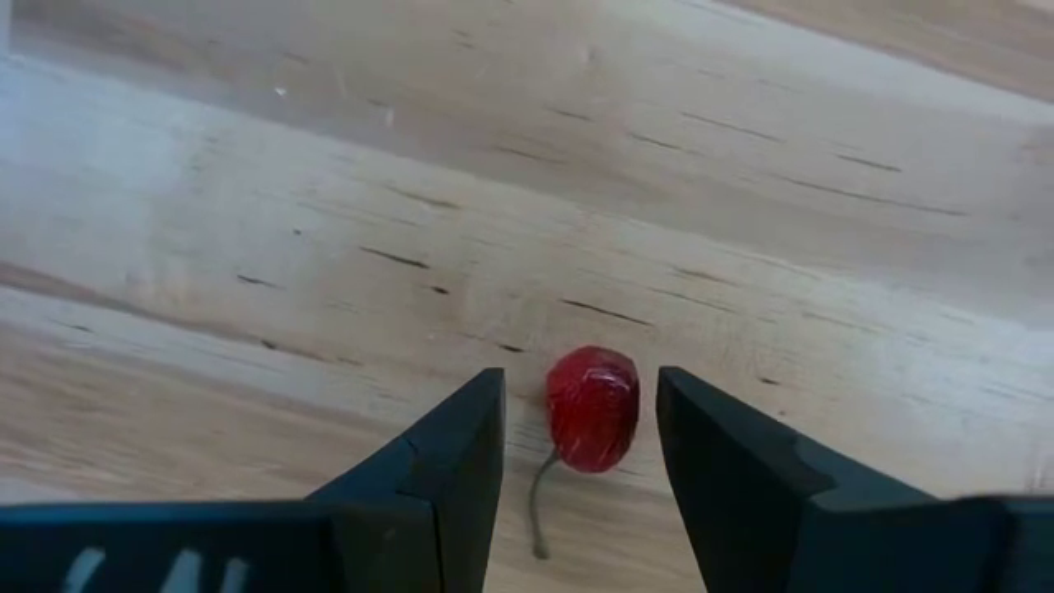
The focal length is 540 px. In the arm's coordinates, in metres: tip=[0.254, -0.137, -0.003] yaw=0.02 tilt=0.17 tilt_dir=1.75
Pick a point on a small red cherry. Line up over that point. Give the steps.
Small red cherry: pixel (595, 409)
Spot straight below the gripper: (587, 390)
Offset right in the image ~ 0.001 m
Offset up in the image ~ -0.002 m
Image right, in the arm's axes = (cos(yaw), sin(yaw)) = (cos(0.02), sin(0.02)) = (1.000, 0.020)
Image up, in the arm's axes = (-sin(yaw), cos(yaw)) = (-0.020, 1.000)
Move = offset right * image right + offset up * image up = 0.001 * (1.000, 0.020) + (-0.002) * (-0.020, 1.000) = (0.001, -0.002) m
New position = tip + move = (0.254, -0.137) + (0.001, -0.002) = (0.255, -0.139) m
Distance to move = sqrt(0.001**2 + (-0.002)**2) = 0.002 m
Lined up before moving (within 0.02 m)? 0.002 < 0.02, so yes
